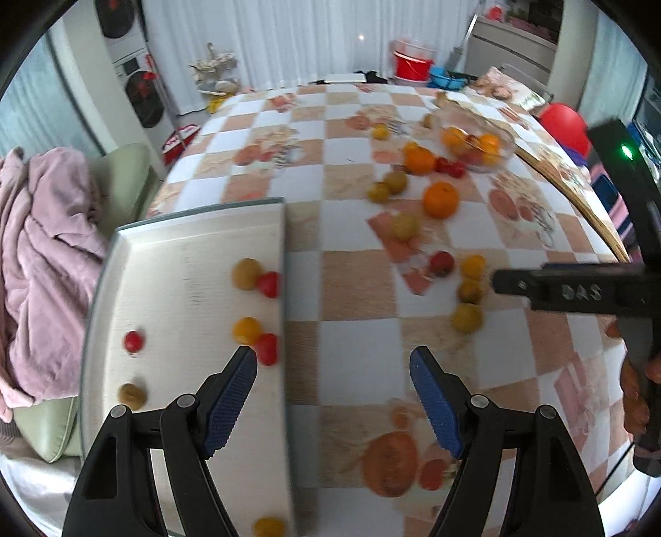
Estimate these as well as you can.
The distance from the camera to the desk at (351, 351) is 0.189 m.
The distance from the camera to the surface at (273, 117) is 0.374 m.
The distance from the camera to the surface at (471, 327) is 0.174 m.
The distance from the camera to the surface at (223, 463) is 0.145 m.
